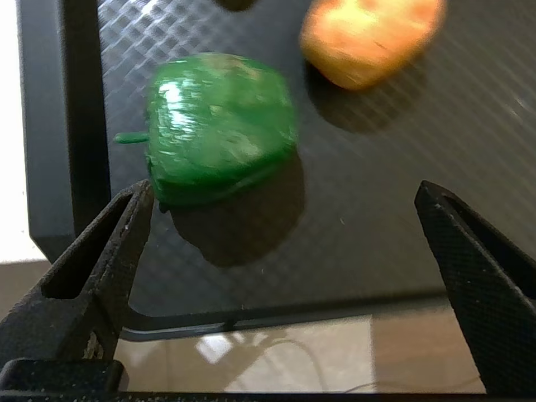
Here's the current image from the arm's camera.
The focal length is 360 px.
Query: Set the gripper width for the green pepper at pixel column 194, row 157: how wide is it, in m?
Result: I'd put it at 0.075 m.
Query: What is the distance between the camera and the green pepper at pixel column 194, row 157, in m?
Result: I'd estimate 0.163 m.
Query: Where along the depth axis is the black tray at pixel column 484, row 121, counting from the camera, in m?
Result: 0.246 m.
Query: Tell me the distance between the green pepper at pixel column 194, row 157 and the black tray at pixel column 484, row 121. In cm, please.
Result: Close to 20.6 cm.
